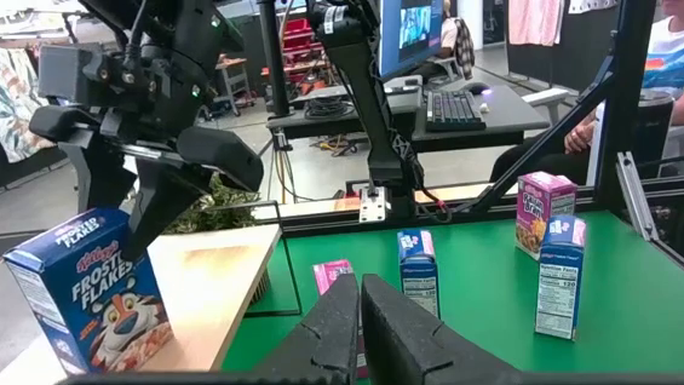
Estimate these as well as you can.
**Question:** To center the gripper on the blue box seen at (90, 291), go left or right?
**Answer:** Hmm, left.

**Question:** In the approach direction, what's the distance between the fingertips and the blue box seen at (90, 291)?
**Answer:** That'd be 5.2 inches.

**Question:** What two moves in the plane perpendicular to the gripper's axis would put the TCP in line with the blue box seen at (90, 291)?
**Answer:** Move 6.6 inches left and 3.1 inches down.

